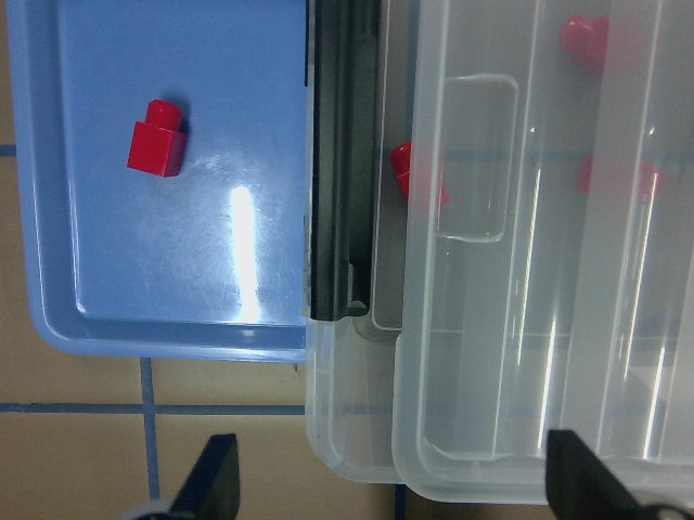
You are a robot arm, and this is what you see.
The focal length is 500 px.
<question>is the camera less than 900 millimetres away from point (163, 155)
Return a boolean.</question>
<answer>True</answer>
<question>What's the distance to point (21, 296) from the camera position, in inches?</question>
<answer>About 17.8 inches from the camera.</answer>
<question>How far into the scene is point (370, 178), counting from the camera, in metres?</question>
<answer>Depth: 0.266 metres.</answer>
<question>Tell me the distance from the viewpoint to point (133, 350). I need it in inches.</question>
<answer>Estimated at 17.2 inches.</answer>
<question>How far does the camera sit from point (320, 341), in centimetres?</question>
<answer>I'd say 28.1 centimetres.</answer>
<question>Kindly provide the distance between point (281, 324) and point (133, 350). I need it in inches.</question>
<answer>They're about 5.1 inches apart.</answer>
